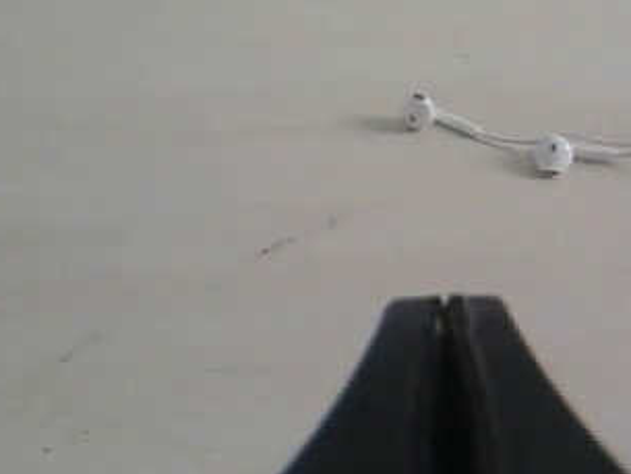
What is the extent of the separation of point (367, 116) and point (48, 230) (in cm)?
13.7

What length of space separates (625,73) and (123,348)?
25.7cm

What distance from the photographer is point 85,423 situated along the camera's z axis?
1.094 ft

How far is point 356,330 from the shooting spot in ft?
1.16

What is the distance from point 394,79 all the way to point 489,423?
0.38 meters

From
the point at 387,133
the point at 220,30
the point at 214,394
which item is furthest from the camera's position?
the point at 220,30

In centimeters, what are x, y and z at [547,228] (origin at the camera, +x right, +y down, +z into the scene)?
(8.8, -0.3, 38.5)

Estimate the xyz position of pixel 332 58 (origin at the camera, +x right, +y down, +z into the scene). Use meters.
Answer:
(0.007, -0.084, 0.477)

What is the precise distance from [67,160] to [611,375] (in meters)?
0.23

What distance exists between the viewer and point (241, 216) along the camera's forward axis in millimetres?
399

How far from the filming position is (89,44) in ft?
1.62

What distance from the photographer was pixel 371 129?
17.14 inches

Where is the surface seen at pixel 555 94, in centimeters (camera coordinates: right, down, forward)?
(10.8, -6.4, 44.9)

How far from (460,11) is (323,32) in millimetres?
72

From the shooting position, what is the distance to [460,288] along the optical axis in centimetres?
36.4

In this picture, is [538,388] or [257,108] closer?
[538,388]

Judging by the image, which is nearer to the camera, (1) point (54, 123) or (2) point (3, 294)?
(2) point (3, 294)

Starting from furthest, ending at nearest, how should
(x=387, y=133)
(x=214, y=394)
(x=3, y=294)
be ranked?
(x=387, y=133)
(x=3, y=294)
(x=214, y=394)

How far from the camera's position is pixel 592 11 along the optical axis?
19.73 inches

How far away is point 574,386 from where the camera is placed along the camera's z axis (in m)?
0.33

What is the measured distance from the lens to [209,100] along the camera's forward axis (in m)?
0.46

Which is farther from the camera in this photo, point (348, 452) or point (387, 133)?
point (387, 133)

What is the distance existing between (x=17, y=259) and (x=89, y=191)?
41 mm
